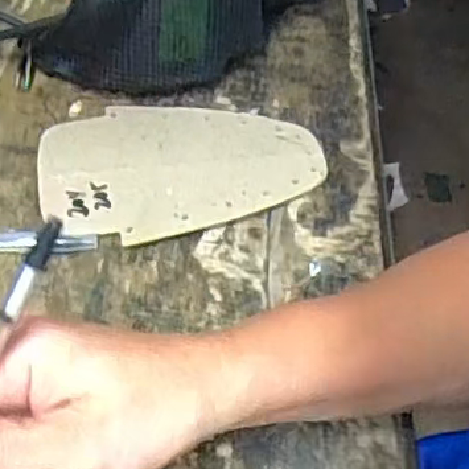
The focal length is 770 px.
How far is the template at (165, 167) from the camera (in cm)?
45.3
